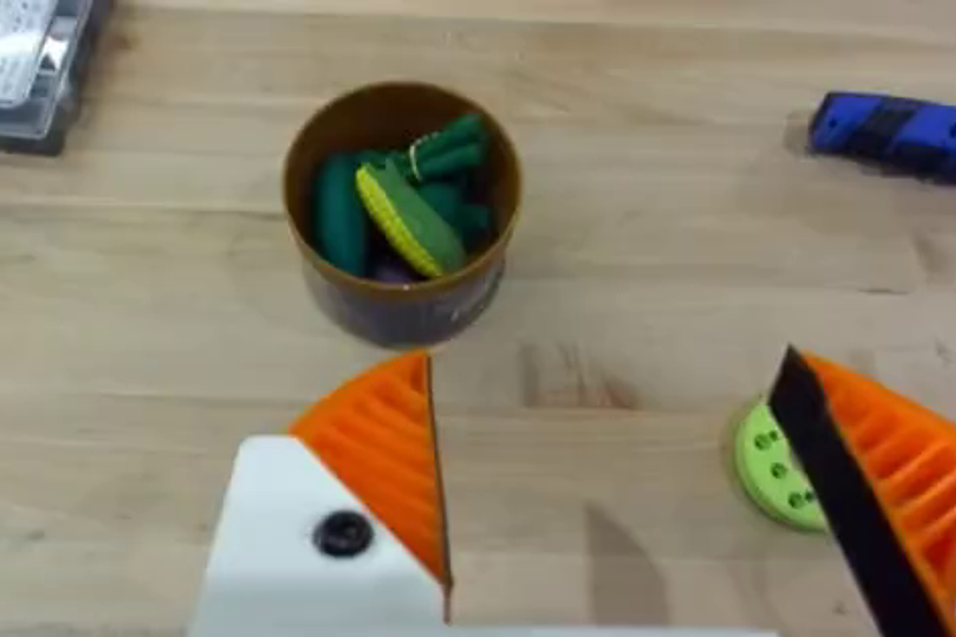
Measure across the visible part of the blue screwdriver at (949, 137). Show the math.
Real size ≈ 5.6 cm
Edge pixels: (943, 180), (954, 106)
Size in the image = sqrt((954 - 943)^2 + (180 - 106)^2) = 75 px
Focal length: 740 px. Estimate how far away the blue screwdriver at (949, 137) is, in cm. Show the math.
Distance = focal length * real size / size in the image = 740 * 5.6 / 75 = 55.3 cm
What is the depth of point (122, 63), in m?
0.530
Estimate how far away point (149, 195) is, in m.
0.521
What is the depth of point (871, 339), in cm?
55.3
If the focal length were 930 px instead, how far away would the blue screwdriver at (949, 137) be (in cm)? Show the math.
Distance = focal length * real size / size in the image = 930 * 5.6 / 75 = 69.4 cm
